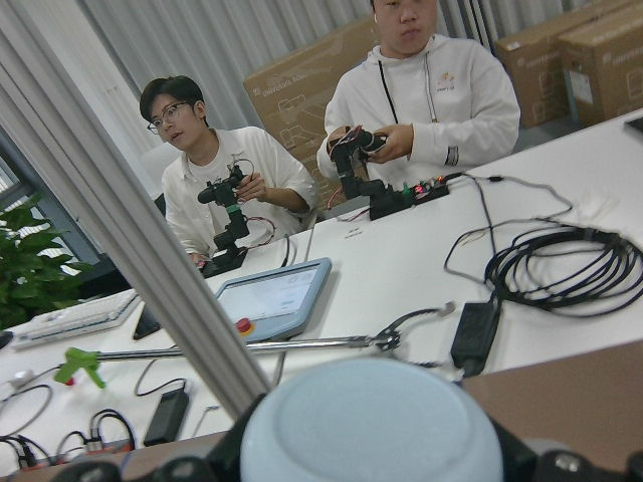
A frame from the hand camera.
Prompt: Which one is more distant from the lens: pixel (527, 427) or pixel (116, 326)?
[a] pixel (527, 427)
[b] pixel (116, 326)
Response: b

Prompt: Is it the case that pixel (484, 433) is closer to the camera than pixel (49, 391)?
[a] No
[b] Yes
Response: b

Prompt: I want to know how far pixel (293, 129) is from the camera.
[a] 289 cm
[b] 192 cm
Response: a

